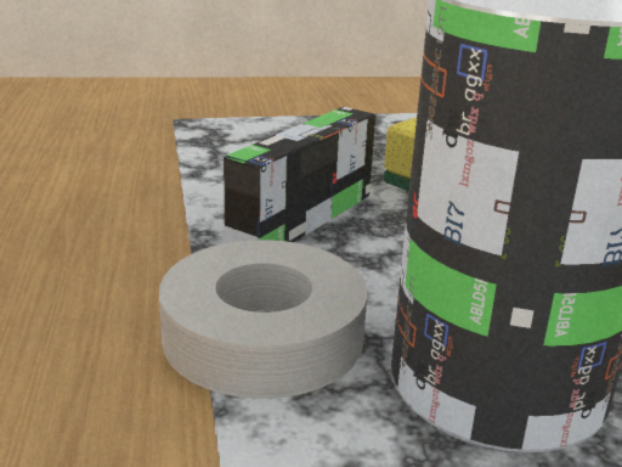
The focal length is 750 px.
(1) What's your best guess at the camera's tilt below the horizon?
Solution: about 26°
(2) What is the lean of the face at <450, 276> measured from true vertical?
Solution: about 0°
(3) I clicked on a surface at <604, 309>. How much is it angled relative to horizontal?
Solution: about 90°
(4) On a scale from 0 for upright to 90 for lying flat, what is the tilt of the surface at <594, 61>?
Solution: about 0°
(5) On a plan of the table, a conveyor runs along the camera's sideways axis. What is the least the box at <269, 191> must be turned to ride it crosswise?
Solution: about 33°
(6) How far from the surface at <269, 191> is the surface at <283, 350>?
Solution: about 88 mm
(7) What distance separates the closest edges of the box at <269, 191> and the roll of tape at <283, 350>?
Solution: about 16 mm
